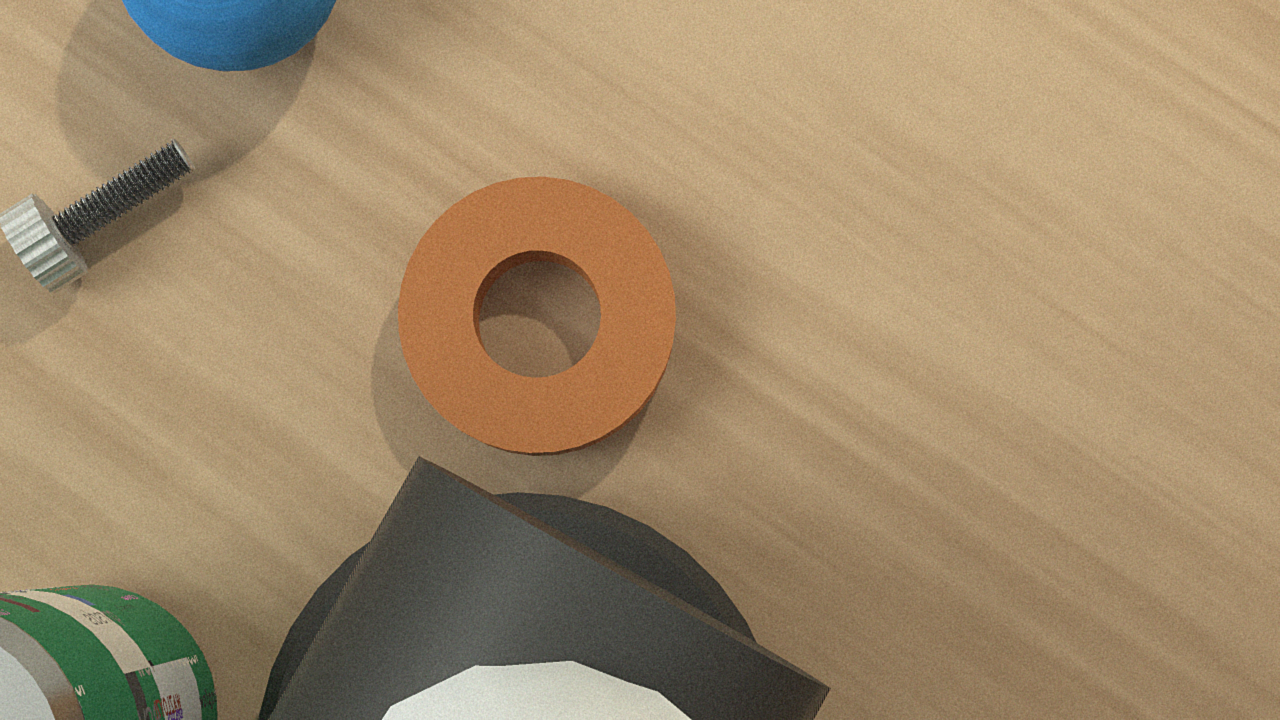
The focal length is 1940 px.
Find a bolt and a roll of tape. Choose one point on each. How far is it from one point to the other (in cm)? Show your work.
Bolt: pixel (62, 231), depth ~ 48.8 cm
Roll of tape: pixel (505, 243), depth ~ 48.5 cm
Offset in the image plane ~ 11.2 cm
Depth offset = 48.8 - 48.5 = 0.3 cm
Straight-line distance = sqrt(offset in the image plane**2 + depth offset**2) = sqrt(11.2**2 + 0.3**2) = 11.2 cm
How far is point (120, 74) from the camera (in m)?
0.508
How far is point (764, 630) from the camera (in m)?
0.495
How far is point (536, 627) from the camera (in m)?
0.347
